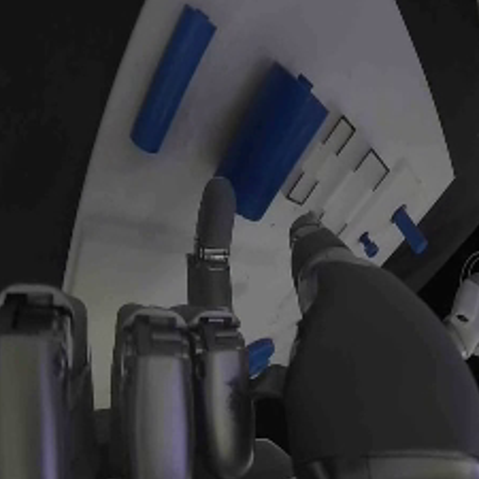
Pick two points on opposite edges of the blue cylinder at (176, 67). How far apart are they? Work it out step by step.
Actual size ≈ 4.8 cm
Opposite edges: (139, 146), (202, 13)
Size in the image = √((202 - 139)² + (146 - 13)²) = 147 px
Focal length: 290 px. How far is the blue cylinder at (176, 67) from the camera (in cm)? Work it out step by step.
Depth = focal length × actual size / size in the image = 290 × 4.8 / 147 = 9.5 cm
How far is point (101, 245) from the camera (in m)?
0.14
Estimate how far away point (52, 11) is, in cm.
7.3
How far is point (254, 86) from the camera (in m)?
0.13
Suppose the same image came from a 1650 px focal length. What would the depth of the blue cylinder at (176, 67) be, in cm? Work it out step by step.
Depth = focal length × actual size / size in the image = 1650 × 4.8 / 147 = 53.9 cm
